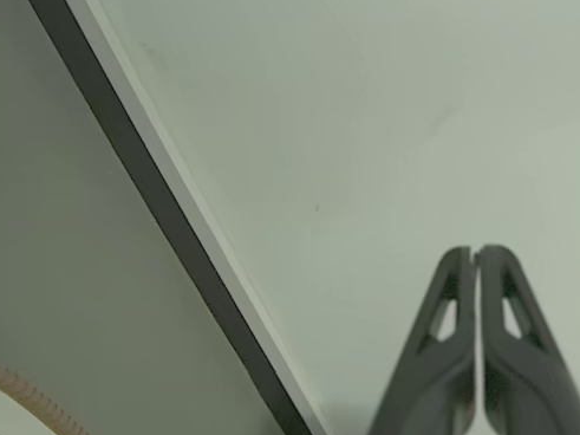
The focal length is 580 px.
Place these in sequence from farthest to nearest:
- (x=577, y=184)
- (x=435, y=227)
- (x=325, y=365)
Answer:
(x=325, y=365) → (x=435, y=227) → (x=577, y=184)

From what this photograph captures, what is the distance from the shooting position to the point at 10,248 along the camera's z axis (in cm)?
60.2

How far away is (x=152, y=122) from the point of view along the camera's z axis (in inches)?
26.99

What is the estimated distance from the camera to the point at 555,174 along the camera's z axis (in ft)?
1.808

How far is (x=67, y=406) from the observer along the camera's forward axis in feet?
2.023

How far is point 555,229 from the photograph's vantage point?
22.85 inches

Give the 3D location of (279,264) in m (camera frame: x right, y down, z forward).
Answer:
(-0.010, 0.057, 0.742)

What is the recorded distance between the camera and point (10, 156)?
2.028ft

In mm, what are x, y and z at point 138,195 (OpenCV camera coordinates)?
(-166, -25, 741)

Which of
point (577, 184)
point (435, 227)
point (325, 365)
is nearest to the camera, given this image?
point (577, 184)

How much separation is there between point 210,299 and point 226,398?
0.432 ft

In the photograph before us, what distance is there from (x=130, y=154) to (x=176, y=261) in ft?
0.459

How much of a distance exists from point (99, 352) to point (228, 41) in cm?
34.1

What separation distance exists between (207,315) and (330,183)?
0.264 m

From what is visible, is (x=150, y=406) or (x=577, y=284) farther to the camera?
(x=150, y=406)

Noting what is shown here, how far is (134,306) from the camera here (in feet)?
2.322

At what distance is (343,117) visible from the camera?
0.611 m

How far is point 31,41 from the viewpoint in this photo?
0.658 m

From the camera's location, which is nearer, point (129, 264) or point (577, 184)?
point (577, 184)

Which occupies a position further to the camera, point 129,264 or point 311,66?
point 129,264

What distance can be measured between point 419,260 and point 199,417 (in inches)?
13.10

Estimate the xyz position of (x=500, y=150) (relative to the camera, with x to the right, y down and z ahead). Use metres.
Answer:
(0.210, -0.069, 0.562)

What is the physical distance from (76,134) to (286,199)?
0.222m
